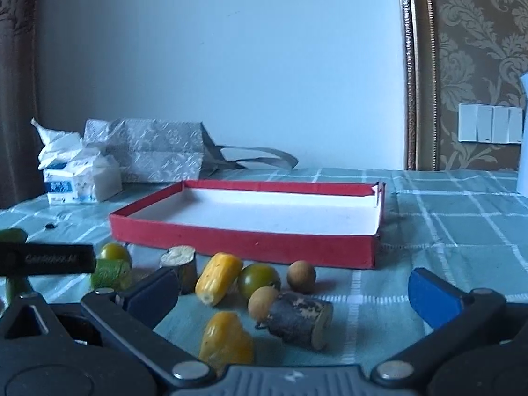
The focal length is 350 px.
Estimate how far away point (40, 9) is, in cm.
94.9
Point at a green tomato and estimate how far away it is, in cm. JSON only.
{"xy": [254, 276], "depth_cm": 26.5}
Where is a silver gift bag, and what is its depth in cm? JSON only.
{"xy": [150, 150], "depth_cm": 66.0}
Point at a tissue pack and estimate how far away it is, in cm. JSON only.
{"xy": [77, 175], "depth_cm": 53.6}
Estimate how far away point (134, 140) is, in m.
0.659
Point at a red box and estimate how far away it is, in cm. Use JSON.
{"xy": [277, 222], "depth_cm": 45.0}
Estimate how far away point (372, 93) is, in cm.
84.2
